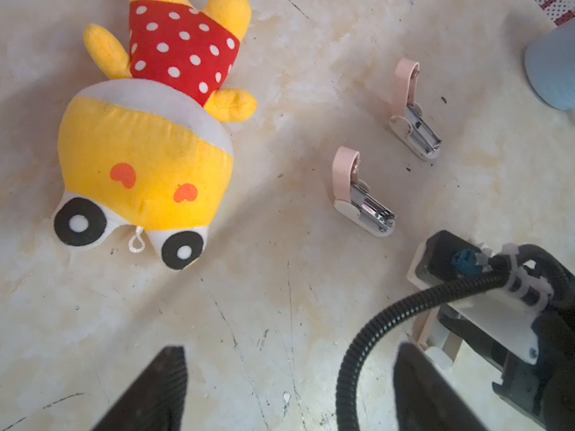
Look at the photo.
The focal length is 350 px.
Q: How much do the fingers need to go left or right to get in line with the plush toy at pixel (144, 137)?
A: 88 millimeters left
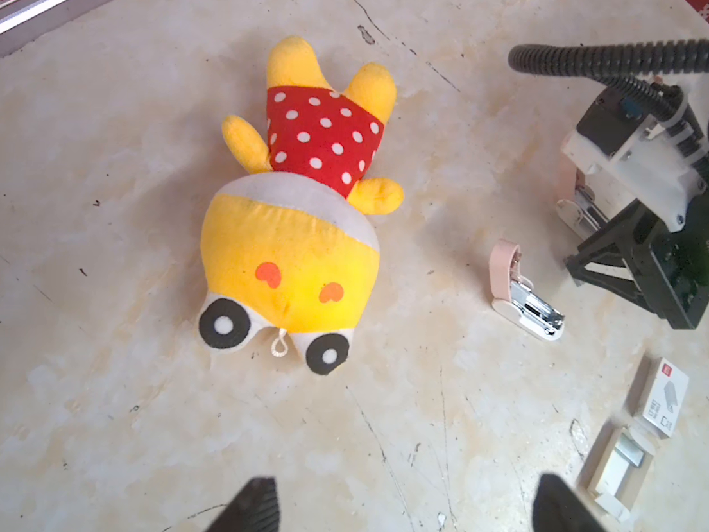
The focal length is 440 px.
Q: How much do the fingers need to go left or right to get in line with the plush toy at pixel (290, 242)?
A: 64 millimeters left
